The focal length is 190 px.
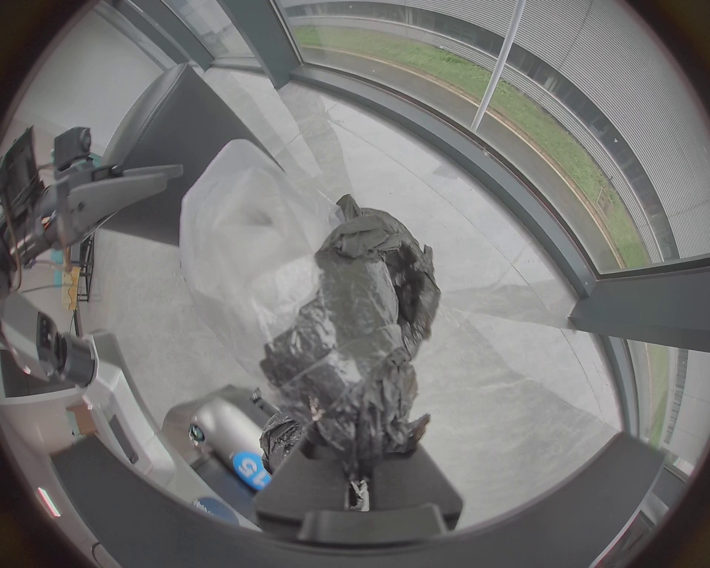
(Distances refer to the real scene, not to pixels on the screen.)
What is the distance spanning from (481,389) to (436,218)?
481 millimetres

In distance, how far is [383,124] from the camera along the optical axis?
0.503 m

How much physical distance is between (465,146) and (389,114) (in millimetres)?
260

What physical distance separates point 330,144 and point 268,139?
0.271 m

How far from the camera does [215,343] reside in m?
0.606

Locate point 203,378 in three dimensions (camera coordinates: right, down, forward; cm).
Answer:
(-62.4, 38.6, 61.5)

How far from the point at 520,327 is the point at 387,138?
671 millimetres

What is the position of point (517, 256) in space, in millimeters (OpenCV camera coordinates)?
(444, -79, 427)

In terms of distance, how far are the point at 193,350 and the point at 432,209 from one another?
3.336 ft

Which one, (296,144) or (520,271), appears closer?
(520,271)

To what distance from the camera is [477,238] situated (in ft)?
1.476

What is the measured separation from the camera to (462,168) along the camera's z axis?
458 mm

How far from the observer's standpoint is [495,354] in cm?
42.7

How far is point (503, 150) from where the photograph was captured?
14.55 inches

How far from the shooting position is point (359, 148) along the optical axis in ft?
1.688

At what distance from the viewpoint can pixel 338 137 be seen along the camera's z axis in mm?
528

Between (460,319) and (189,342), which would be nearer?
(460,319)

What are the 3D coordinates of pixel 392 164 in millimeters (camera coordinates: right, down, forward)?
(107, -349, 496)

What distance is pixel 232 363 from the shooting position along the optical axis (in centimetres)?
58.5

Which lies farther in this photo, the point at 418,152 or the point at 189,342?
the point at 189,342

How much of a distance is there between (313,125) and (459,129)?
479 millimetres
